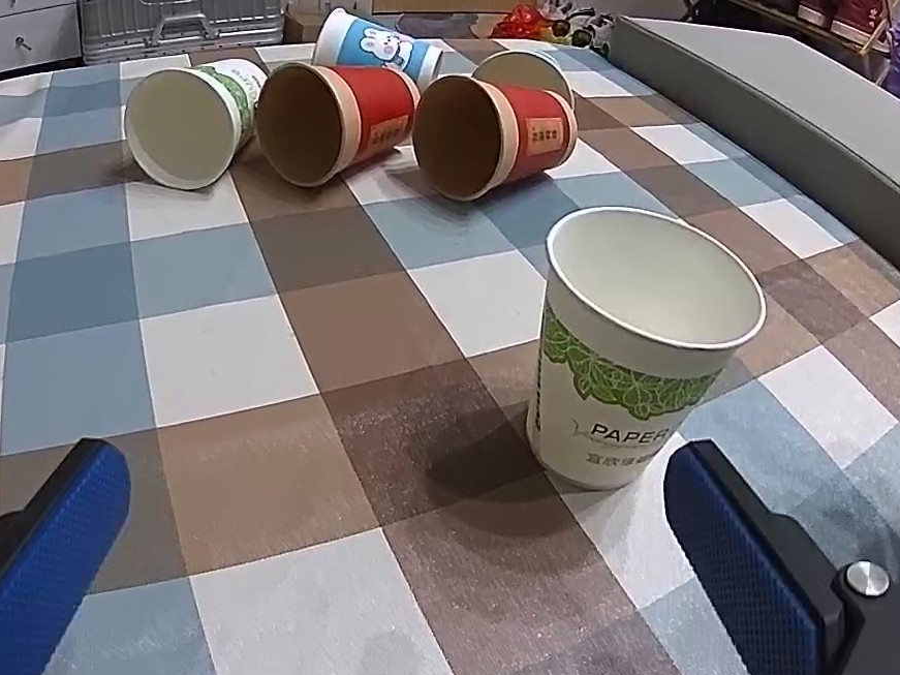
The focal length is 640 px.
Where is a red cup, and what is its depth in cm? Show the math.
Pixel: (478, 137)
Edges: (413, 129), (568, 157)
Apparent span = sqrt((568 - 413)^2 + (157 - 129)^2) = 158 px
Real span: about 9.4 cm
Depth = focal length * real span / apparent span = 640 * 9.4 / 158 = 38.1 cm
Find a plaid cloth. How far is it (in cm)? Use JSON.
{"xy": [352, 655], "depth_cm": 15.6}
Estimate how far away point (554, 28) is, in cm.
188.0
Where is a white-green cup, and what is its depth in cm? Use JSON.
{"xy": [651, 305], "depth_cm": 20.9}
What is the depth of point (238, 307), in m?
0.271
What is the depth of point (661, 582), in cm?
17.9
